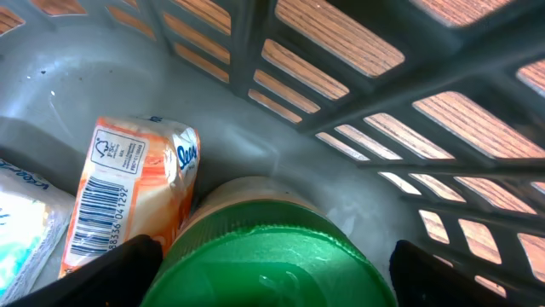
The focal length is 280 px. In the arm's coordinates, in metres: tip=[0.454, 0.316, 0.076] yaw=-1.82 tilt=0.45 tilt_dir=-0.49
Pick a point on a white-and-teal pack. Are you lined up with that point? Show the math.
White-and-teal pack: at (20, 230)
Spot straight below the gripper: (270, 252)
Gap right in the picture ≈ -0.097 m
Gap up in the picture ≈ 0.001 m
Picture right, in the arm's axes = (cos(yaw), sin(yaw)) = (cos(-1.82), sin(-1.82)) = (-0.247, -0.969)
Picture up, in the arm's axes = (-sin(yaw), cos(yaw)) = (0.969, -0.247)
Move = gap right × picture right + gap up × picture up = -0.097 × (-0.247, -0.969) + 0.001 × (0.969, -0.247) = (0.025, 0.094) m
New position = tip + move = (0.454, 0.316) + (0.025, 0.094) = (0.479, 0.410) m
Distance to move = √(0.025² + 0.094²) = 0.097 m
Lined up (within 0.02 m)? 0.097 ≥ 0.02, so no
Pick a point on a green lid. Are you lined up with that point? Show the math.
Green lid: at (255, 277)
Spot straight below the gripper: (270, 252)
Gap right in the picture ≈ -0.007 m
Gap up in the picture ≈ 0.007 m, after correcting for the viewing angle (in raw pixels, the point is below the landing spot)
Picture right, in the arm's axes = (cos(yaw), sin(yaw)) = (cos(-1.82), sin(-1.82)) = (-0.247, -0.969)
Picture up, in the arm's axes = (-sin(yaw), cos(yaw)) = (0.969, -0.247)
Move = gap right × picture right + gap up × picture up = -0.007 × (-0.247, -0.969) + 0.007 × (0.969, -0.247) = (0.009, 0.005) m
New position = tip + move = (0.454, 0.316) + (0.009, 0.005) = (0.463, 0.321) m
Distance to move = √(0.009² + 0.005²) = 0.010 m
Lined up (within 0.02 m)? 0.010 < 0.02, so yes
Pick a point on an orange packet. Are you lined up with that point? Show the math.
Orange packet: at (128, 196)
Spot straight below the gripper: (270, 252)
Gap right in the picture ≈ -0.046 m
Gap up in the picture ≈ 0.019 m
Picture right, in the arm's axes = (cos(yaw), sin(yaw)) = (cos(-1.82), sin(-1.82)) = (-0.247, -0.969)
Picture up, in the arm's axes = (-sin(yaw), cos(yaw)) = (0.969, -0.247)
Move = gap right × picture right + gap up × picture up = -0.046 × (-0.247, -0.969) + 0.019 × (0.969, -0.247) = (0.030, 0.040) m
New position = tip + move = (0.454, 0.316) + (0.030, 0.040) = (0.484, 0.356) m
Distance to move = √(0.030² + 0.040²) = 0.050 m
Lined up (within 0.02 m)? 0.050 ≥ 0.02, so no
